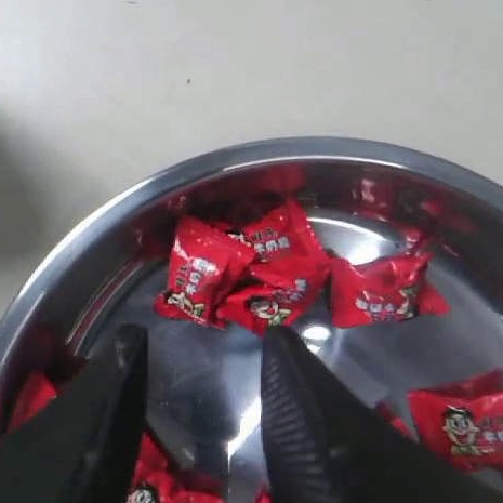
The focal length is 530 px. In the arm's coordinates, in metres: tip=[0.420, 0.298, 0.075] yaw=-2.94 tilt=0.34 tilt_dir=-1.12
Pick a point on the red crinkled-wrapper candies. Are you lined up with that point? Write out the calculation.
Red crinkled-wrapper candies: pixel (270, 269)
Spot straight below the gripper: (221, 304)
Offset right in the image ≈ 0.017 m
Offset up in the image ≈ 0.014 m
Image right, in the arm's axes = (cos(yaw), sin(yaw)) = (cos(-2.94), sin(-2.94)) = (-0.980, -0.200)
Image up, in the arm's axes = (-sin(yaw), cos(yaw)) = (0.200, -0.980)
Move = offset right × image right + offset up × image up = 0.017 × (-0.980, -0.200) + 0.014 × (0.200, -0.980) = (-0.014, -0.017) m
New position = tip + move = (0.420, 0.298) + (-0.014, -0.017) = (0.406, 0.281) m
Length of the move = √((-0.014)² + (-0.017)²) = 0.022 m
Lined up (within 0.02 m)? 0.022 ≥ 0.02, so no
